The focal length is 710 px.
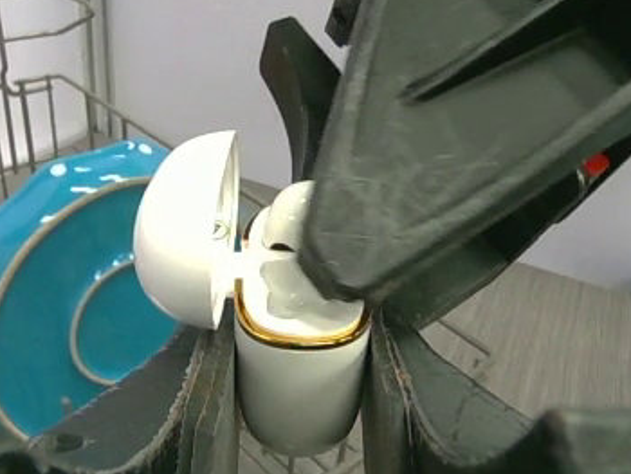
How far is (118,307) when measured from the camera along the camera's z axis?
390 millimetres

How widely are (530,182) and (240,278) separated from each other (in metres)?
0.05

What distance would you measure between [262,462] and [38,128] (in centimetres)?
57.9

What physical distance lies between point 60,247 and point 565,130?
0.29m

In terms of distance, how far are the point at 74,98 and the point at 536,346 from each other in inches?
25.59

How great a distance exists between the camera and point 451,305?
0.17 m

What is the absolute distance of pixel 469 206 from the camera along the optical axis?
0.11 metres

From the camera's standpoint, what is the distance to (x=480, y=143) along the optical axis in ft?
0.37

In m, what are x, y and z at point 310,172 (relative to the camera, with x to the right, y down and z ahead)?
(-0.001, -0.017, 0.185)

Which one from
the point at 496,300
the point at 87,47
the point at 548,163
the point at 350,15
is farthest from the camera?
the point at 87,47

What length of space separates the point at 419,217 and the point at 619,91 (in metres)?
0.04

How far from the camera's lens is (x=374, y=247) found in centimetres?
10.1

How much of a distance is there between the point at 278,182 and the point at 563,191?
73.6cm

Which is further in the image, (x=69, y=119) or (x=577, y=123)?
(x=69, y=119)

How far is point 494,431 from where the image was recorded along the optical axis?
77 millimetres

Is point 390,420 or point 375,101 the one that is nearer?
point 390,420

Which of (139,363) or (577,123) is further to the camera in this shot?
(139,363)

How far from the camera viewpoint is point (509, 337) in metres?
0.65

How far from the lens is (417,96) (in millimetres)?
115

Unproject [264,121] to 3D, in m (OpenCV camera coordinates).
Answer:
(-0.063, -0.142, 0.871)

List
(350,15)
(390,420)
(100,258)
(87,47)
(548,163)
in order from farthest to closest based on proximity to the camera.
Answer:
(87,47) > (100,258) > (350,15) > (548,163) > (390,420)

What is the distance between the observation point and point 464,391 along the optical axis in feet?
0.30

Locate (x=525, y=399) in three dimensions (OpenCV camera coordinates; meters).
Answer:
(0.171, 0.132, 0.577)
